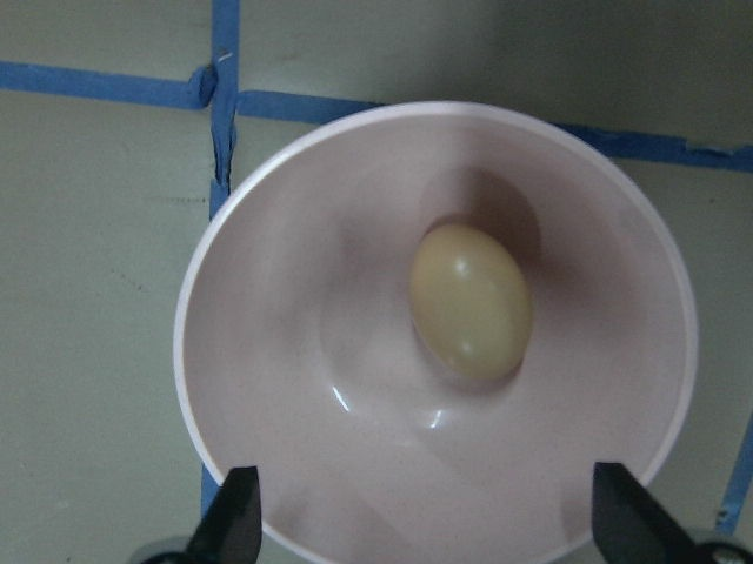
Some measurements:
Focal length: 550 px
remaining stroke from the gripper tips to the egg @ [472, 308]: 15 millimetres
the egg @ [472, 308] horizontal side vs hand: right
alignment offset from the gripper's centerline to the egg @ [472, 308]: right 16 millimetres / up 48 millimetres
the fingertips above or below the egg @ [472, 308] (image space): below
